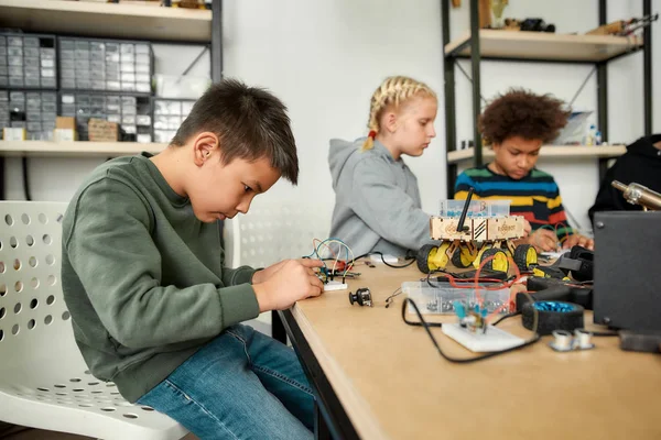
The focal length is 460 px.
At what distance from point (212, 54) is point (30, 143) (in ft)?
2.32

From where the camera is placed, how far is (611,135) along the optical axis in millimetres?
2451

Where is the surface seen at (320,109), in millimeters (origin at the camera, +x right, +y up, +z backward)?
(-49, 516, -2156)

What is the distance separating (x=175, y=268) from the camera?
85 cm

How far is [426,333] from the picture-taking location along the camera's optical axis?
0.52m

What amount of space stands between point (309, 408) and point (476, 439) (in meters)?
0.73

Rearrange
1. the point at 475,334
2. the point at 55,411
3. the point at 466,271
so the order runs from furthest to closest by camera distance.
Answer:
the point at 466,271, the point at 55,411, the point at 475,334

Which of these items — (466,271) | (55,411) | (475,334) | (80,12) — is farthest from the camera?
(80,12)

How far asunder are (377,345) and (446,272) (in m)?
0.47

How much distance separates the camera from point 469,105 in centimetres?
229

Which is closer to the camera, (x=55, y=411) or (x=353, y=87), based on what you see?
(x=55, y=411)

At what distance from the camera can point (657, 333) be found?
0.47 metres

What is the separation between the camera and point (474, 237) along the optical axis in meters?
0.88

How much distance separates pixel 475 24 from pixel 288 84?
0.84 metres

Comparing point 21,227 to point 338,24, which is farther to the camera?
point 338,24

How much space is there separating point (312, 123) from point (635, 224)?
1.77 meters

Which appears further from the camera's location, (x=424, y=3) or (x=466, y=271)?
(x=424, y=3)

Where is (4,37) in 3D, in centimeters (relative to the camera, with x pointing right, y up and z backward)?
(-115, 65, -164)

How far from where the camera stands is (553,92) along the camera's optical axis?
7.86 feet

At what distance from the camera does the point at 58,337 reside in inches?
40.0

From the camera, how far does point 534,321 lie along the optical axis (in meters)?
0.51

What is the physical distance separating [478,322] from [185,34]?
1816 millimetres

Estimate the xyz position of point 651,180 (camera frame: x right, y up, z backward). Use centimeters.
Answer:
(135, 16, -195)
